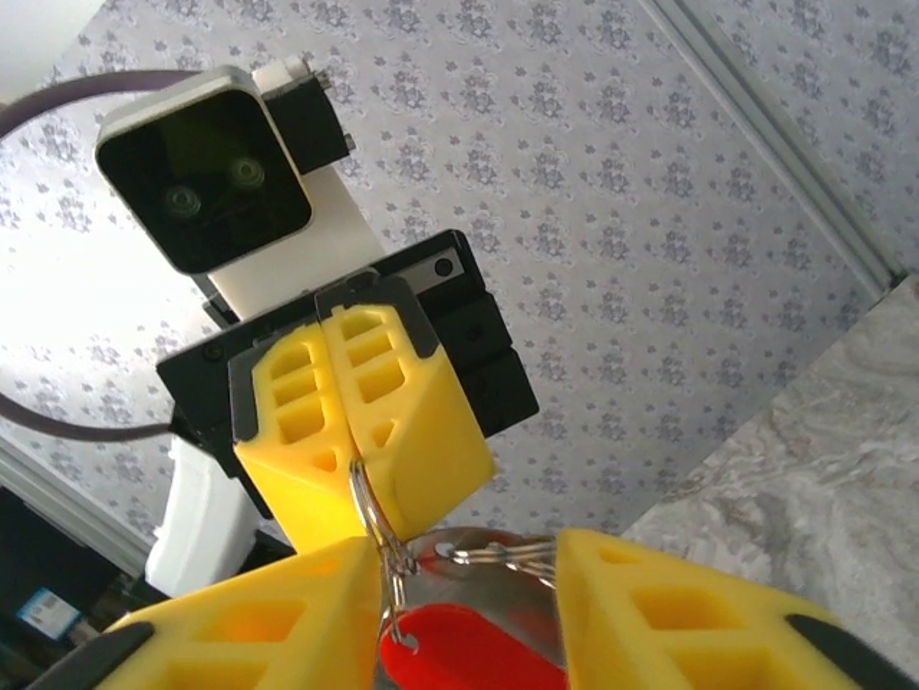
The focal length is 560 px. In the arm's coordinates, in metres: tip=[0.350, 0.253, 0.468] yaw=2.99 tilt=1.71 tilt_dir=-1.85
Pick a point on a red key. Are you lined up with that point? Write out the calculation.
Red key: at (460, 650)
Going straight down, the gripper lands at: (535, 621)
Gap right in the picture ≈ -0.014 m
Gap up in the picture ≈ 0.001 m
Picture right, in the arm's axes = (cos(yaw), sin(yaw)) = (cos(2.99), sin(2.99)) = (-0.989, 0.151)
Picture up, in the arm's axes = (-sin(yaw), cos(yaw)) = (-0.151, -0.989)
Move = gap right * picture right + gap up * picture up = -0.014 * (-0.989, 0.151) + 0.001 * (-0.151, -0.989) = (0.014, -0.003) m
New position = tip + move = (0.350, 0.253) + (0.014, -0.003) = (0.364, 0.250) m
Distance to move = sqrt(0.014^2 + (-0.003)^2) = 0.014 m
Lined up (within 0.02 m)? 0.014 < 0.02, so yes
